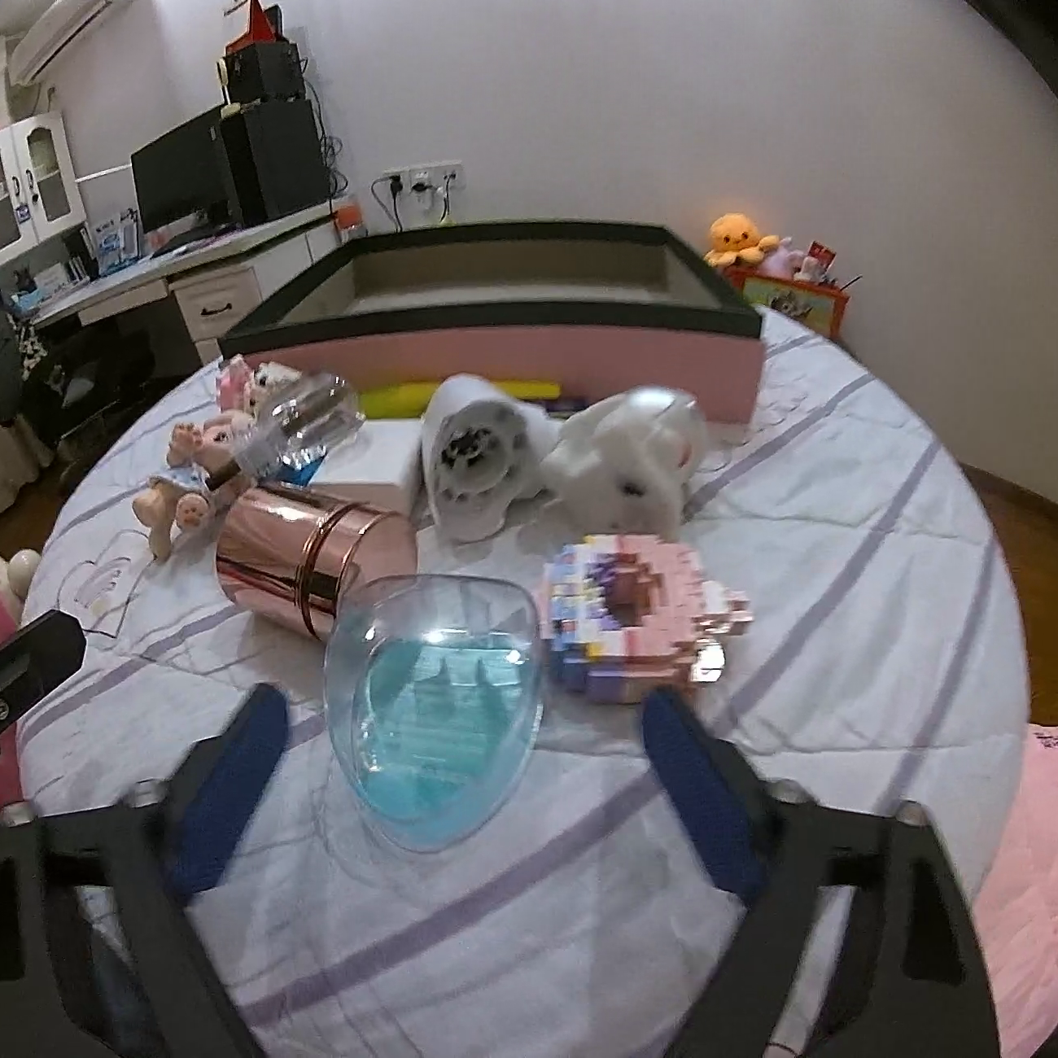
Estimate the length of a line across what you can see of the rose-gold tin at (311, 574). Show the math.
Real size ≈ 4.1 cm
Edge pixels: (295, 630), (334, 497)
Apparent size = √((334 − 295)² + (630 − 497)²) = 139 px
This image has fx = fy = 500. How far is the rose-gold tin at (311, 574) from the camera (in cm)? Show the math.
Distance from the camera = focal length × real size ÷ apparent size = 500 × 4.1 ÷ 139 = 14.7 cm
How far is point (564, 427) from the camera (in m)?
0.176
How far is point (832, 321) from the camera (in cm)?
89.1
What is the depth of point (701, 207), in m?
0.983
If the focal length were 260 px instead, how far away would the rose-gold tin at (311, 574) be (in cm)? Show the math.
Distance from the camera = focal length × real size ÷ apparent size = 260 × 4.1 ÷ 139 = 7.7 cm
